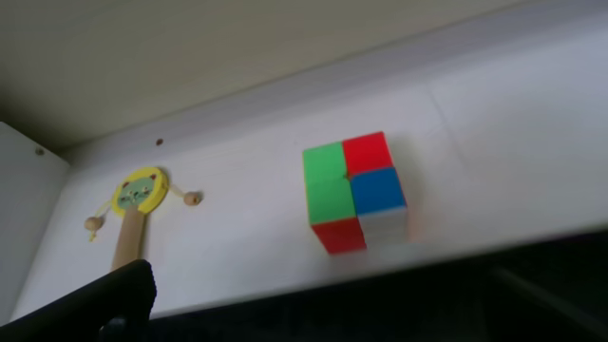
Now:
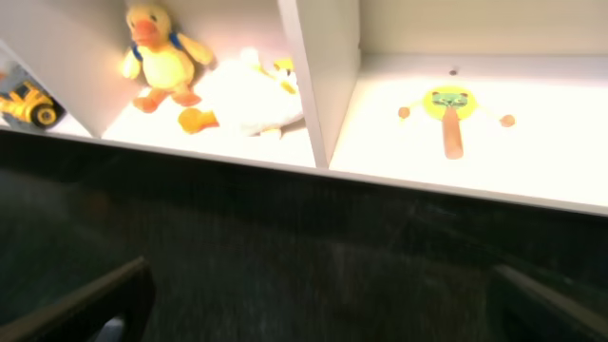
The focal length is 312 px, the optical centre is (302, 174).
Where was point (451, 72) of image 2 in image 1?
[158, 142]
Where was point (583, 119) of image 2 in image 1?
[266, 168]
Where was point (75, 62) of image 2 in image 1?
out of view
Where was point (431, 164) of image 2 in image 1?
hidden
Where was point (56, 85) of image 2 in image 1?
out of view
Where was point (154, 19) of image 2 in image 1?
out of view
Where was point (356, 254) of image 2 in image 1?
out of view
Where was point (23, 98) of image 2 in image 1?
out of view
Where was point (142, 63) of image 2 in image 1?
out of view
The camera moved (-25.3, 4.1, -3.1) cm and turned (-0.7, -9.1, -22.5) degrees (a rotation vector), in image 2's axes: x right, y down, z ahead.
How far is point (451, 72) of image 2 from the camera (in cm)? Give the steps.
Same point in image 1: (158, 142)
Lens distortion: small
With the camera's turn undone = (158, 142) rotated by (0.7, 9.1, 22.5) degrees = (235, 99)
Parallax in x = 235 - 451 = -216 px
Pixels from centre = 235 - 302 = -67 px
Depth = (focal length × move right - pixels from centre × move ahead) / parallax = (312 × (-25.3) - (-67) × (-3.1)) / (-216) = (-7893.6 - 207.7) / (-216) = -8101.3 / (-216) = 37.5 cm
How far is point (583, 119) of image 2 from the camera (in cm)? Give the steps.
Same point in image 1: (266, 168)
Lens distortion: small
With the camera's turn undone = (266, 168) rotated by (0.7, 9.1, 22.5) degrees = (320, 161)
Parallax in x = 320 - 583 = -263 px
Pixels from centre = 320 - 302 = 18 px
Depth = (focal length × move right - pixels from centre × move ahead) / parallax = (312 × (-25.3) - 18 × (-3.1)) / (-263) = (-7893.6 - (-55.8)) / (-263) = -7837.8 / (-263) = 29.8 cm
